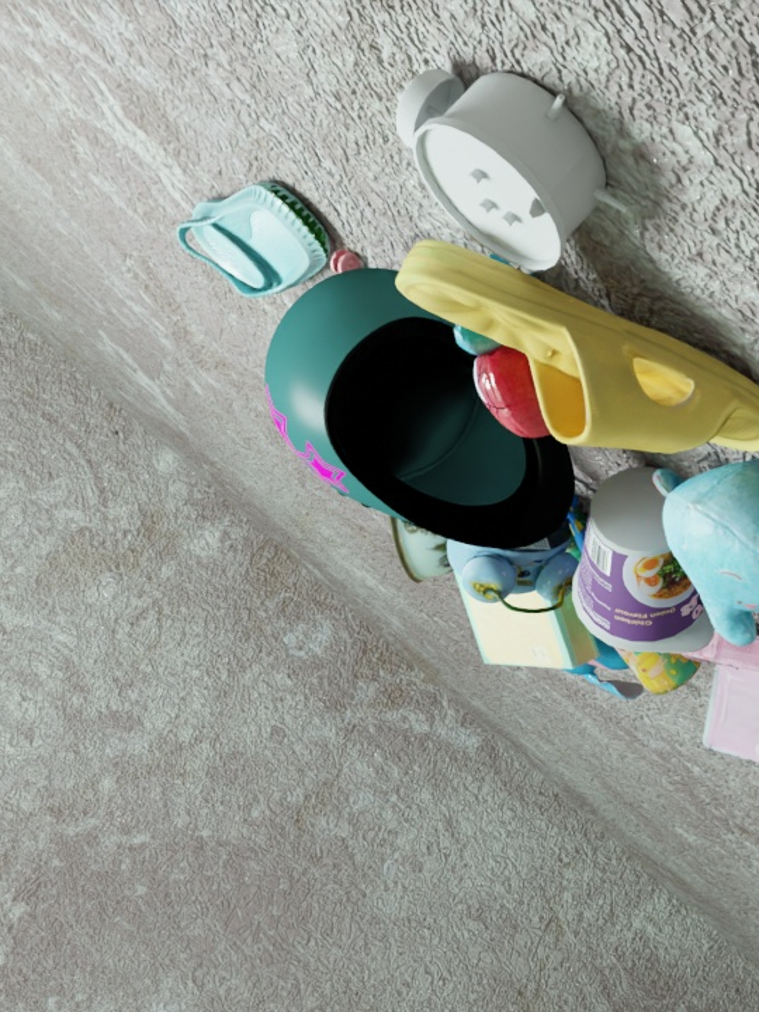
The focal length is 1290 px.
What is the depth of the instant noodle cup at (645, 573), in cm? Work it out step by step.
Edges: (619, 471), (686, 653)
Real size across the line of sight ≈ 15.7 cm
Size in pixels = √((686 − 619)² + (653 − 471)²) = 194 px
Distance from the camera = focal length × real size ÷ size in pixels = 1290 × 15.7 ÷ 194 = 104.4 cm
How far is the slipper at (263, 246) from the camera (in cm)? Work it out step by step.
Edges: (207, 200), (301, 284)
Real size across the line of sight ≈ 11.5 cm
Size in pixels = √((301 − 207)² + (284 − 200)²) = 126 px
Distance from the camera = focal length × real size ÷ size in pixels = 1290 × 11.5 ÷ 126 = 117.7 cm
